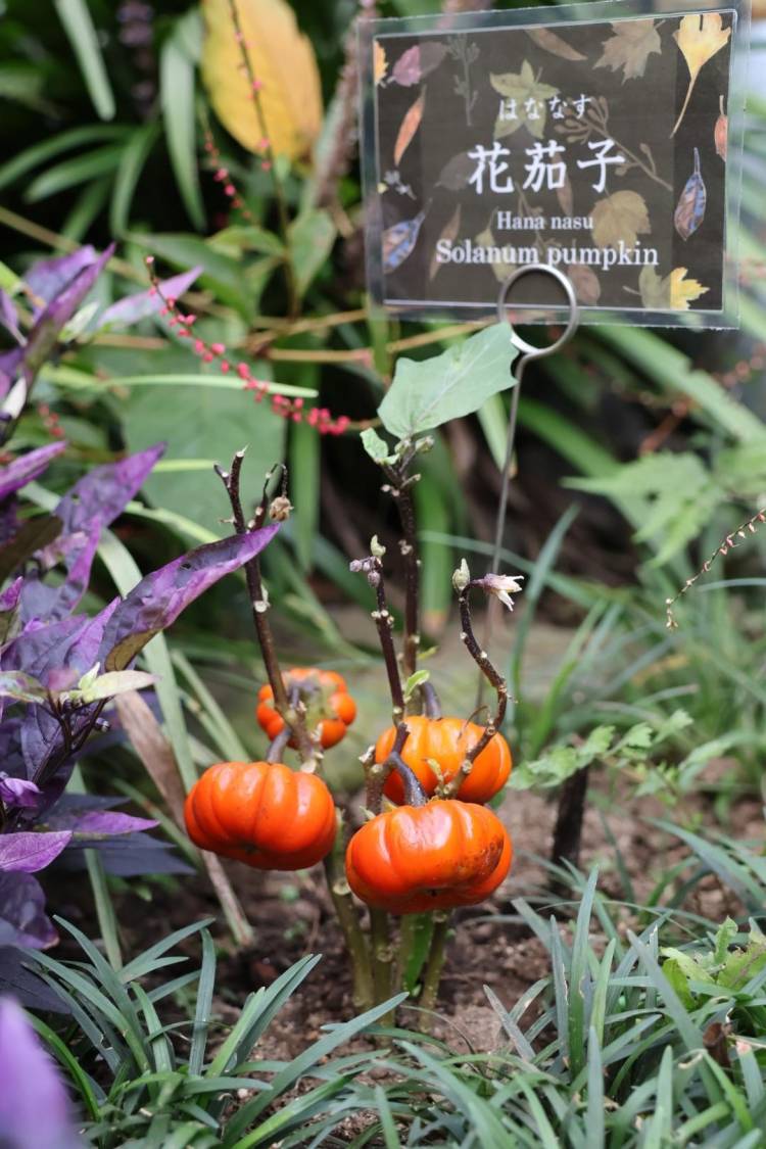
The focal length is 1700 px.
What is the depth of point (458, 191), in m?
0.599
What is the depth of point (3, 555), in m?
0.584
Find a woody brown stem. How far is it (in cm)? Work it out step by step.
Position in the image: (260, 615)
Opposite edges: (236, 453), (309, 771)
Apparent span = √((309 - 236)² + (771 - 453)²) = 326 px
True span ≈ 10.1 cm
Depth = focal length × true span / apparent span = 1700 × 10.1 / 326 = 52.7 cm
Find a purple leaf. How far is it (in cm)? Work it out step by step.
Position in the image: (86, 529)
Opposite edges: (27, 618), (157, 443)
Apparent span = √((157 - 27)² + (618 - 443)²) = 218 px
True span ≈ 7.8 cm
Depth = focal length × true span / apparent span = 1700 × 7.8 / 218 = 60.8 cm
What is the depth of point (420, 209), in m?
0.610
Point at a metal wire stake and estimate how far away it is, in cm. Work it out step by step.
Position in the image: (515, 401)
Opposite edges: (477, 705), (545, 264)
Apparent span = √((545 - 477)² + (705 - 264)²) = 446 px
True span ≈ 15.2 cm
Depth = focal length × true span / apparent span = 1700 × 15.2 / 446 = 57.9 cm
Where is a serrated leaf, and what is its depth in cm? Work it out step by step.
Position in the image: (448, 383)
Opposite edges: (382, 422), (513, 345)
Apparent span = √((513 - 382)² + (422 - 345)²) = 152 px
True span ≈ 4.7 cm
Depth = focal length × true span / apparent span = 1700 × 4.7 / 152 = 52.6 cm
